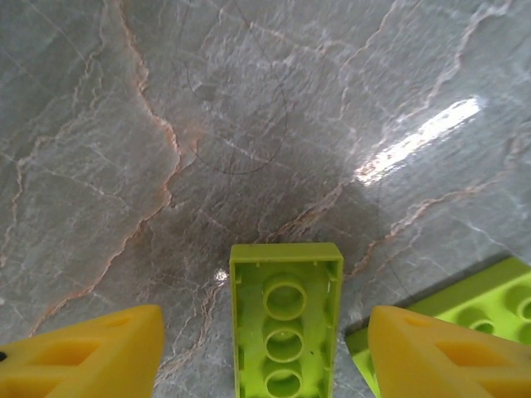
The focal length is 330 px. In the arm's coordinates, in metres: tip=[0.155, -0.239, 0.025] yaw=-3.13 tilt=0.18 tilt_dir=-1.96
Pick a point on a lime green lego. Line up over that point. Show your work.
Lime green lego: at (284, 307)
Spot straight below the gripper: (264, 310)
Gap right in the picture ~ 0.006 m
Gap up in the picture ~ 0.000 m
Picture right, in the arm's axes = (cos(yaw), sin(yaw)) = (cos(-3.13), sin(-3.13)) = (-1.000, -0.012)
Picture up, in the arm's axes = (-sin(yaw), cos(yaw)) = (0.012, -1.000)
Move = gap right * picture right + gap up * picture up = 0.006 * (-1.000, -0.012) + 0.000 * (0.012, -1.000) = (-0.006, 0.000) m
Target = tip + move = (0.155, -0.239) + (-0.006, 0.000) = (0.149, -0.239) m
Length of the move = sqrt((-0.006)**2 + 0.000**2) = 0.006 m
Lined up before moving (within 0.02 m)? 0.006 < 0.02, so yes
